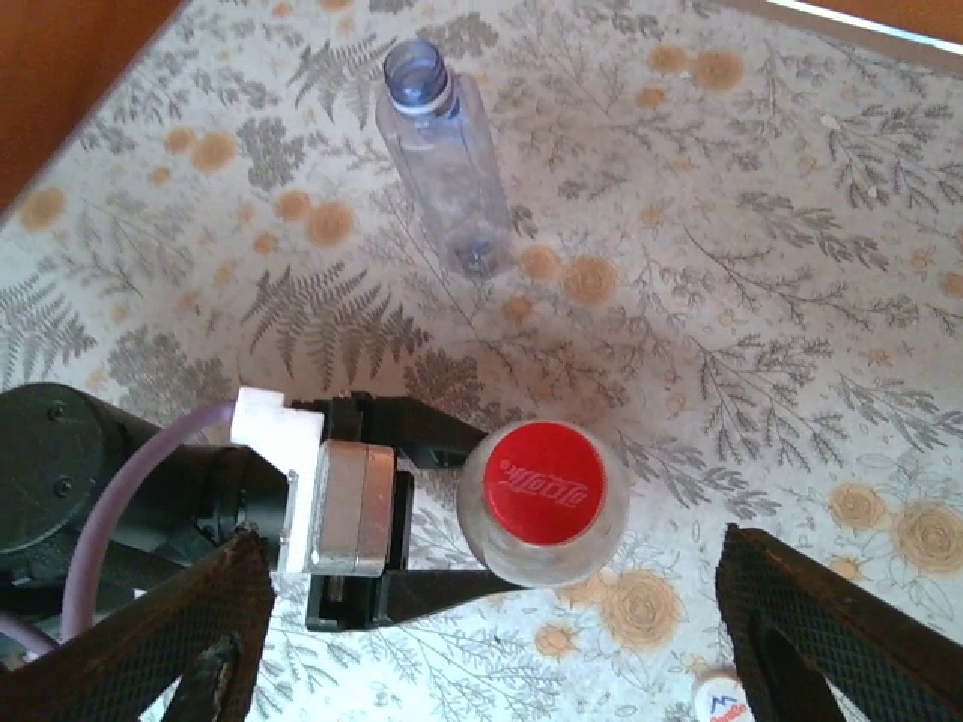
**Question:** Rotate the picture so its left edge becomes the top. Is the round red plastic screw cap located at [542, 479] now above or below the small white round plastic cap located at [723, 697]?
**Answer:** above

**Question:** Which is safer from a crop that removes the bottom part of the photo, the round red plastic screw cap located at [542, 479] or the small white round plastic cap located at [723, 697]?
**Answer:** the round red plastic screw cap

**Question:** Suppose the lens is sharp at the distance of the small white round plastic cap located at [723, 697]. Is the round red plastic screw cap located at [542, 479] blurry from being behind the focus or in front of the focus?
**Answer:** in front of the focus

